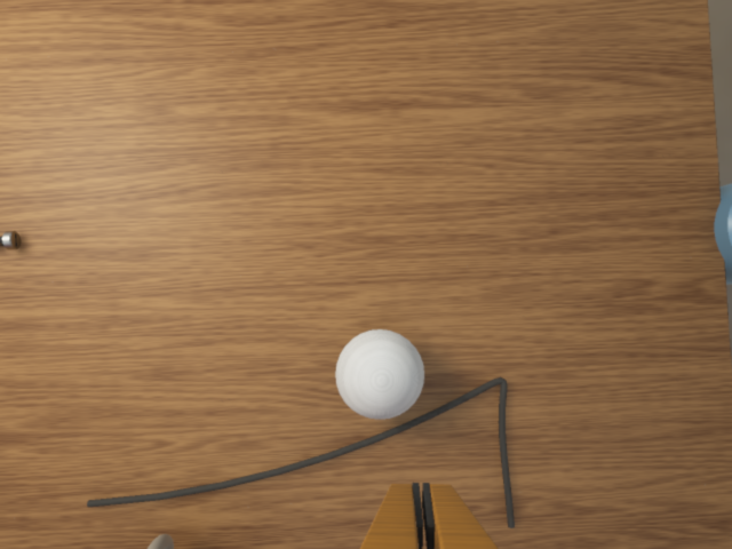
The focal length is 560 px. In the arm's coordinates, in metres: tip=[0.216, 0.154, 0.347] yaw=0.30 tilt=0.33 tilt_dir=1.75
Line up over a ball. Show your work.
Ball: pixel (380, 374)
Where the gripper would land: (378, 364)
Error right in the image ~ 0.001 m
Error up in the image ~ -0.007 m
Image right, in the arm's axes = (cos(yaw), sin(yaw)) = (cos(0.30), sin(0.30)) = (0.955, 0.296)
Image up, in the arm's axes = (-sin(yaw), cos(yaw)) = (-0.296, 0.955)
Move = error right * image right + error up * image up = 0.001 * (0.955, 0.296) + (-0.007) * (-0.296, 0.955) = (0.003, -0.006) m
Goal = tip + move = (0.216, 0.154) + (0.003, -0.006) = (0.219, 0.148) m
Distance to move = sqrt(0.003**2 + (-0.006)**2) = 0.007 m
Lined up before the move (within 0.02 m)? 0.007 < 0.02, so yes
